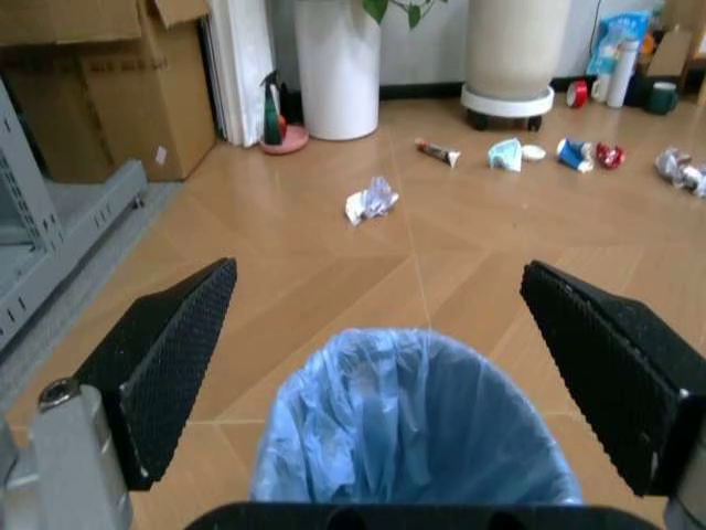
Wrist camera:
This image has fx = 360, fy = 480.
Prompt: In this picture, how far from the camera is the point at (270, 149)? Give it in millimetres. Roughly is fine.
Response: That's 1359 millimetres.

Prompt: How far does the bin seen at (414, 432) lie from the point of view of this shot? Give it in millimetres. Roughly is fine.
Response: 381 millimetres from the camera.

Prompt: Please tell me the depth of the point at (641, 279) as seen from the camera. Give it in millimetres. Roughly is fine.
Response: 796 millimetres, roughly.

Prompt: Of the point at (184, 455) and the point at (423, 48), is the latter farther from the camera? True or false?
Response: True

